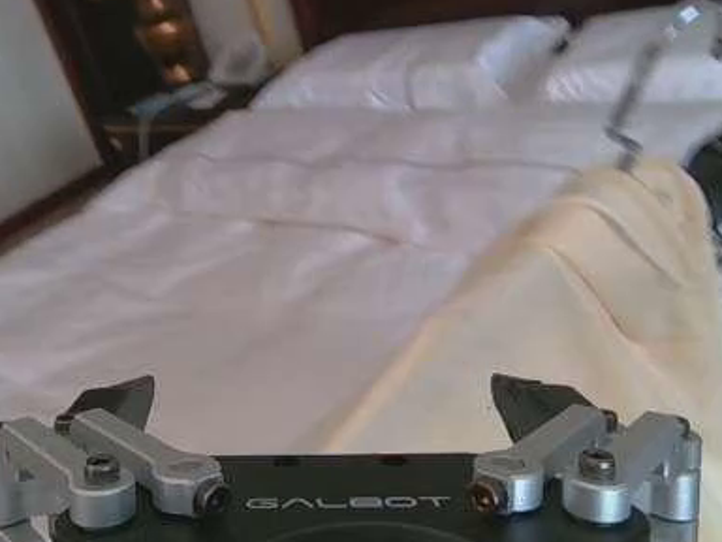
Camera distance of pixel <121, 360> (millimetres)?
1143 millimetres.
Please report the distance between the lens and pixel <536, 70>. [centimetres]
183.4 centimetres.
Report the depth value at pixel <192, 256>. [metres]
1.413 metres.
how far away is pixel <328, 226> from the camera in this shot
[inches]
52.6 inches.
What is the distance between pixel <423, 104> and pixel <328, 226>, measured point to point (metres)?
0.683 metres.
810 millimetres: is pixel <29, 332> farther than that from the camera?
Yes.
